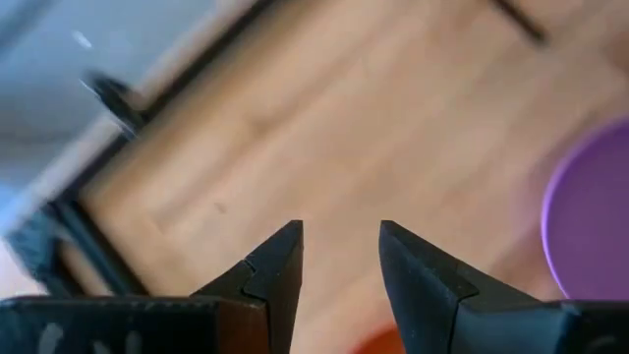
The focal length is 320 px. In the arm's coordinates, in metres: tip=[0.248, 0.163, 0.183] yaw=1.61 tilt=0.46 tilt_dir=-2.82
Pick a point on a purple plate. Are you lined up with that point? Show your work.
Purple plate: at (586, 200)
Going straight down, the gripper lands at: (357, 218)
Error right in the image ≈ 0.199 m
Error up in the image ≈ 0.015 m
Image right, in the arm's axes = (cos(yaw), sin(yaw)) = (cos(1.61), sin(1.61)) = (-0.039, 0.999)
Image up, in the arm's axes = (-sin(yaw), cos(yaw)) = (-0.999, -0.039)
Move = error right × image right + error up × image up = 0.199 × (-0.039, 0.999) + 0.015 × (-0.999, -0.039) = (-0.023, 0.198) m
New position = tip + move = (0.248, 0.163) + (-0.023, 0.198) = (0.225, 0.361) m
Distance to move = √((-0.023)² + 0.198²) = 0.199 m
Lined up (within 0.02 m)? 0.199 ≥ 0.02, so no
